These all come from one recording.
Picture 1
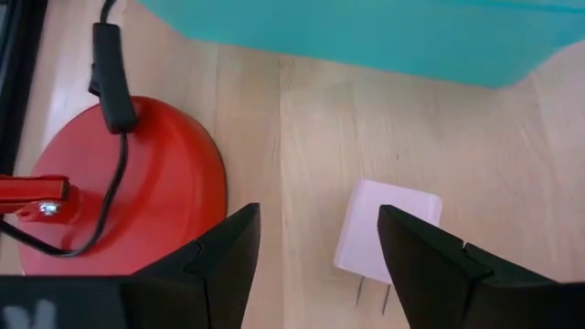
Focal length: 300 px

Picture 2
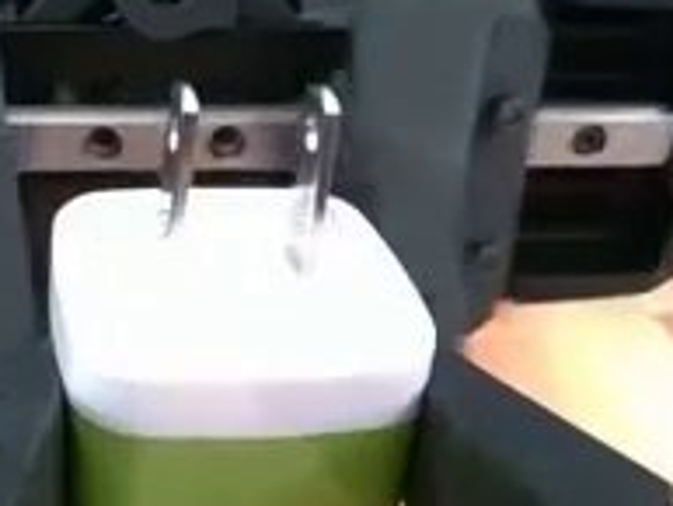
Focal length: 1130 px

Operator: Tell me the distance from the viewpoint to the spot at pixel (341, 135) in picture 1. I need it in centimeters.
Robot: 17.3 centimetres
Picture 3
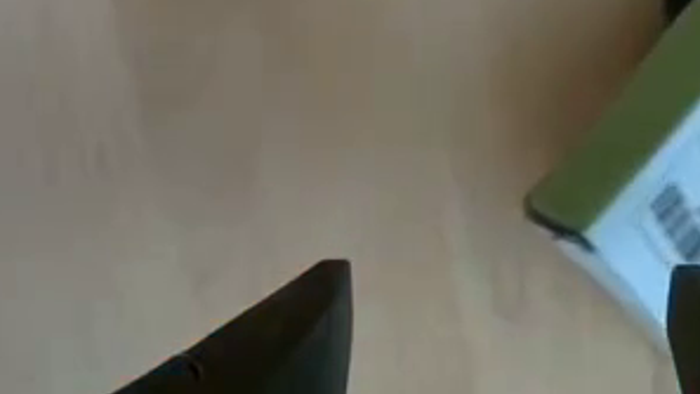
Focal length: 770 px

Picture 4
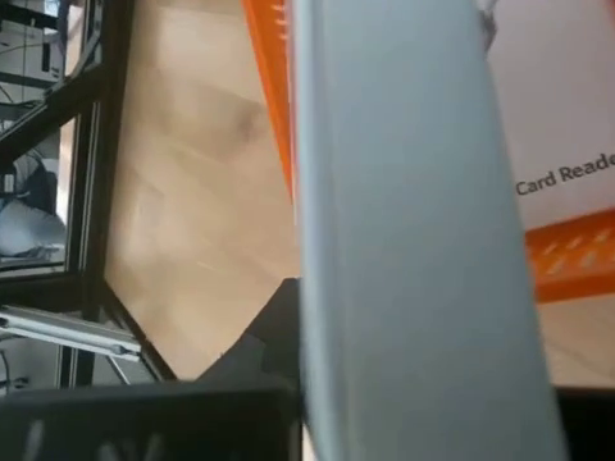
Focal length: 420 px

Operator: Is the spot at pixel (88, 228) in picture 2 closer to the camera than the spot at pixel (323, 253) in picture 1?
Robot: yes
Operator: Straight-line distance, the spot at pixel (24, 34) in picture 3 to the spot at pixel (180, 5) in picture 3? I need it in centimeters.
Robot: 2.2 centimetres
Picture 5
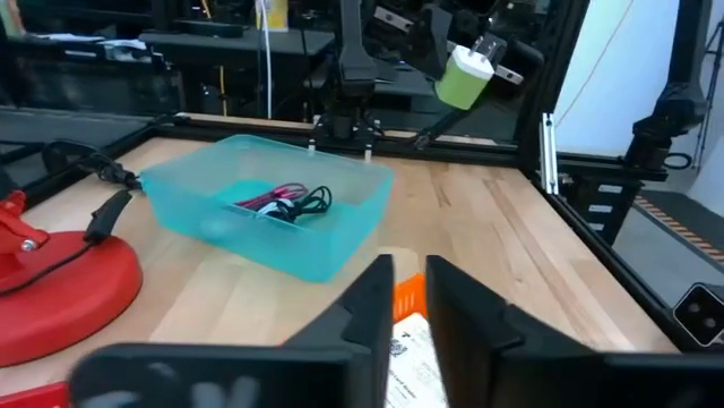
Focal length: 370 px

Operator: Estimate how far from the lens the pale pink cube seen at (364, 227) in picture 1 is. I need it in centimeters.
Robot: 13.7 centimetres
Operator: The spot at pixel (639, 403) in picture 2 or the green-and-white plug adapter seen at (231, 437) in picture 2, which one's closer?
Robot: the green-and-white plug adapter seen at (231, 437) in picture 2
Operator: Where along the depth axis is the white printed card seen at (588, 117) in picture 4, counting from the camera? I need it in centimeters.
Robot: 11.0 centimetres
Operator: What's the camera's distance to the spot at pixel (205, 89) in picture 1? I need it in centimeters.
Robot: 21.1 centimetres
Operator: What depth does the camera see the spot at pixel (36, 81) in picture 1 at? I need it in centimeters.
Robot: 26.8 centimetres
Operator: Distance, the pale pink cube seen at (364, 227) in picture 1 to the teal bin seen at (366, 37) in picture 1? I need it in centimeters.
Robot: 9.5 centimetres
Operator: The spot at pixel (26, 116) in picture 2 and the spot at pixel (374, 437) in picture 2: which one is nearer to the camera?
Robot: the spot at pixel (374, 437) in picture 2
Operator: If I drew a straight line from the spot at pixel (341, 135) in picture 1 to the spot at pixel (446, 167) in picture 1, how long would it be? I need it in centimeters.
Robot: 5.8 centimetres
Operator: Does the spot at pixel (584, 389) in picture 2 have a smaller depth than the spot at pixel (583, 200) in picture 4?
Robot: no
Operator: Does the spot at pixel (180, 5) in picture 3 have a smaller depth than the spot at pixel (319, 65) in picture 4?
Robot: no
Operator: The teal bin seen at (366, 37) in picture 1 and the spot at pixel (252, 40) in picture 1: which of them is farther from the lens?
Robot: the spot at pixel (252, 40) in picture 1
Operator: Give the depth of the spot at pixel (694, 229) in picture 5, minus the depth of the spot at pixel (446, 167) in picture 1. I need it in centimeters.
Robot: 226.0 centimetres
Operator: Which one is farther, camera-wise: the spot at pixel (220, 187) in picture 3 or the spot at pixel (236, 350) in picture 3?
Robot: the spot at pixel (220, 187) in picture 3
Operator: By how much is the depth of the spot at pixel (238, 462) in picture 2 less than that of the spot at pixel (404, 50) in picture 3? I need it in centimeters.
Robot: 3.5 centimetres
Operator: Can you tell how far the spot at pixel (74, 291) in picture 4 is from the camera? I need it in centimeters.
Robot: 42.6 centimetres
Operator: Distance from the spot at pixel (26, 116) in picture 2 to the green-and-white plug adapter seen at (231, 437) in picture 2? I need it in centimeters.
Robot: 9.0 centimetres
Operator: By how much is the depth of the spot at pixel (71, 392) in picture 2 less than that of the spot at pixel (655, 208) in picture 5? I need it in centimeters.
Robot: 254.6 centimetres
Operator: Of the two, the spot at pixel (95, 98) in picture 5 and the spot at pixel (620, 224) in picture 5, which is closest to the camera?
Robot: the spot at pixel (620, 224) in picture 5
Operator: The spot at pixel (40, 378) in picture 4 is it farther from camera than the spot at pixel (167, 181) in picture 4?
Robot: yes
